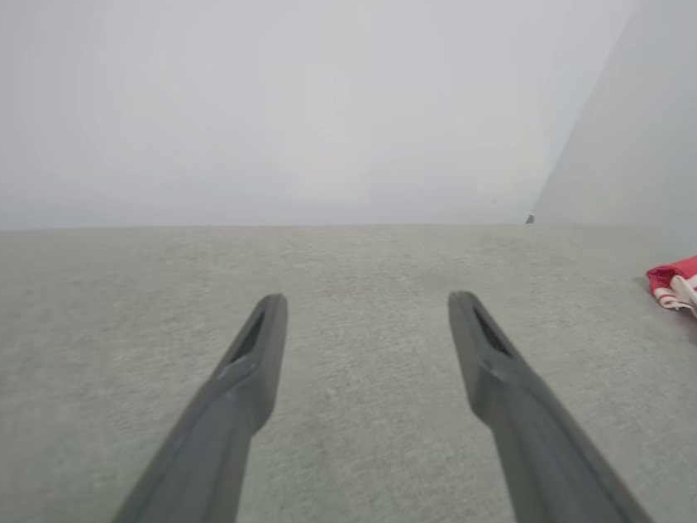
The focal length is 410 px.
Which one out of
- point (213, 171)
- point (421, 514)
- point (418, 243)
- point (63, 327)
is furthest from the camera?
point (213, 171)

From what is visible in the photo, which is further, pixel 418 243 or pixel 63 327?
pixel 418 243

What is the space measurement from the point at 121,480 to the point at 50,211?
33.9 centimetres

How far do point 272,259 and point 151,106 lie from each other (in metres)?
0.211

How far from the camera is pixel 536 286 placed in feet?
0.973

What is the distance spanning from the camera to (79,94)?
342 millimetres

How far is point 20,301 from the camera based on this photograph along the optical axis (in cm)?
22.0

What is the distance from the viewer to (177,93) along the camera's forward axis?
36.9 centimetres

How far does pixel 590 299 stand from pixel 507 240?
0.087 m

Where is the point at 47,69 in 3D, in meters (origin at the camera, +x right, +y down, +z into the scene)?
(-0.245, -0.156, 0.321)

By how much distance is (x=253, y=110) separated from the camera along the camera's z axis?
0.405 m

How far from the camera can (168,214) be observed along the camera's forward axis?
442mm

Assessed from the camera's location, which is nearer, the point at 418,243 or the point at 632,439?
the point at 632,439

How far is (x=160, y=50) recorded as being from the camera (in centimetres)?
34.2

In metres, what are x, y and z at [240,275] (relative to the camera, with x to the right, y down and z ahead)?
(-0.070, 0.008, 0.261)

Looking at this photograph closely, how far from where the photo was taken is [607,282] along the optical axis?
0.319 meters

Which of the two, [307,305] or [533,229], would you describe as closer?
[307,305]

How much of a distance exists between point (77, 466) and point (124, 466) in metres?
0.017

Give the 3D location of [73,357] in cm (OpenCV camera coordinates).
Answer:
(-13.1, 4.6, 19.6)

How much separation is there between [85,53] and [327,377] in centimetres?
33.0

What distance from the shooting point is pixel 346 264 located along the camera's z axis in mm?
284

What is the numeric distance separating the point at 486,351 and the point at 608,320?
249 millimetres

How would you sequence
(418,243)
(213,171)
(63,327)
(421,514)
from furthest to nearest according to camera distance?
(213,171), (418,243), (63,327), (421,514)
